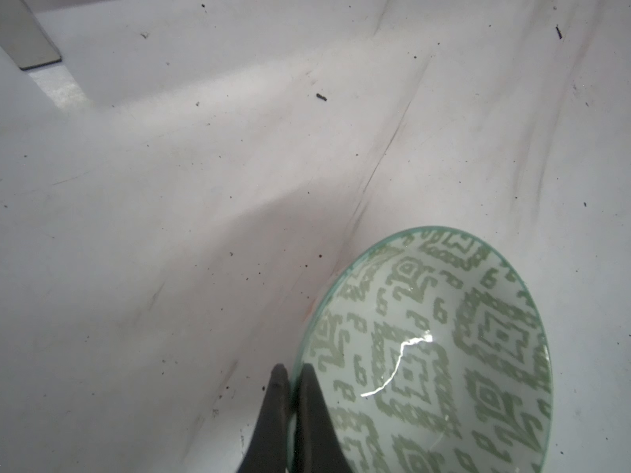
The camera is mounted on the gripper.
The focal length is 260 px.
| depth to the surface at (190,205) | 14.3 cm |
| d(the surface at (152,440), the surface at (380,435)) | 10.7 cm |
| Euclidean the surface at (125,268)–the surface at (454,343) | 17.5 cm |
